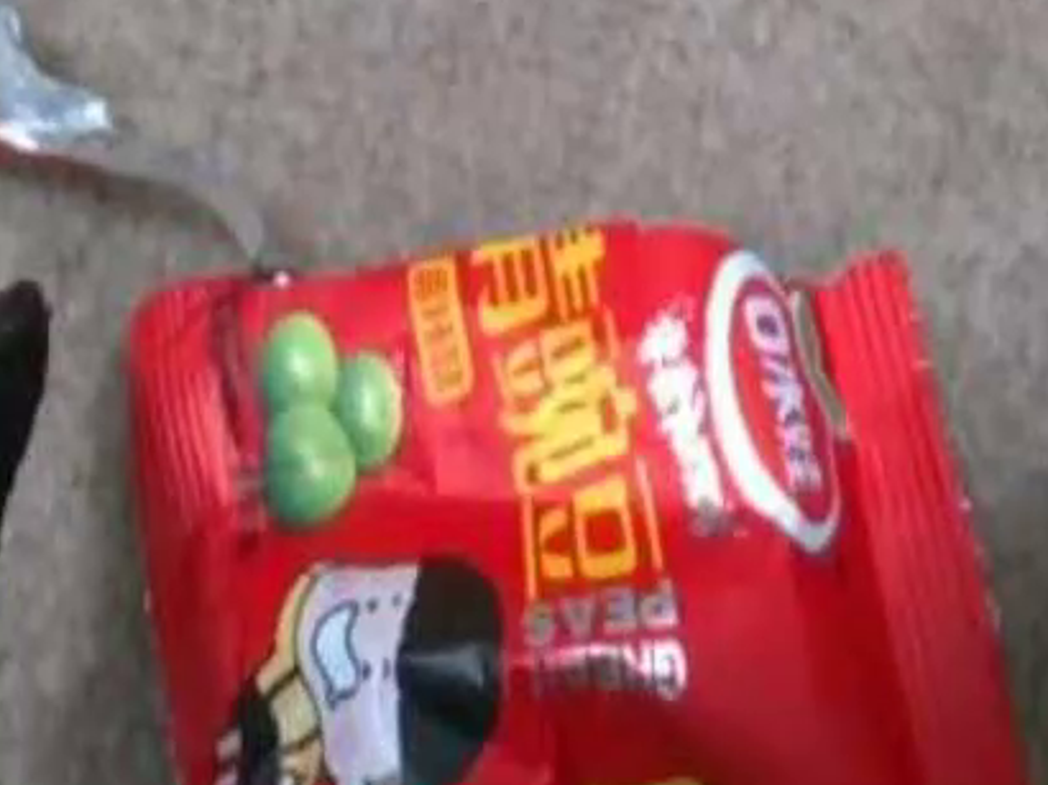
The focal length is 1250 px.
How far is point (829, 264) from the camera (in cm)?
13.7
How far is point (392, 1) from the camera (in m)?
0.147
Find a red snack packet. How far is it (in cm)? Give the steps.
Pixel: (555, 566)
Opposite edges: (158, 665), (964, 499)
Span in the image = √((964 - 158)² + (665 - 499)²) = 823 px
True span ≈ 7.4 cm
Distance from the camera = focal length × true span / span in the image = 1250 × 7.4 / 823 = 11.2 cm
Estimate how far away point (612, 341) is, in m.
0.114
